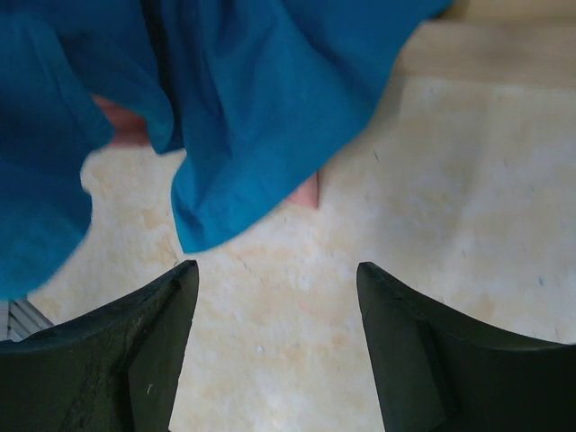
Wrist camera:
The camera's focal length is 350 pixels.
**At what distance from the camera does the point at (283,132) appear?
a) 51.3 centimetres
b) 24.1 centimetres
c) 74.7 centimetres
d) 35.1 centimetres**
b

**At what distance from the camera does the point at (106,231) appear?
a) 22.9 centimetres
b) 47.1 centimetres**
b

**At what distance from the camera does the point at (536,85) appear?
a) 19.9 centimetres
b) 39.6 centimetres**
a

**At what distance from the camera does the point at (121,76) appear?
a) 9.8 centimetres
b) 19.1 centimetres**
b

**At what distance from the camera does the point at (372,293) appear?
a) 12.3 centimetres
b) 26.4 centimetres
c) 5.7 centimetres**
a

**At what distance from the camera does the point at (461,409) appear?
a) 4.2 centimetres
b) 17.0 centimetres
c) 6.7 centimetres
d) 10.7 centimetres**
c

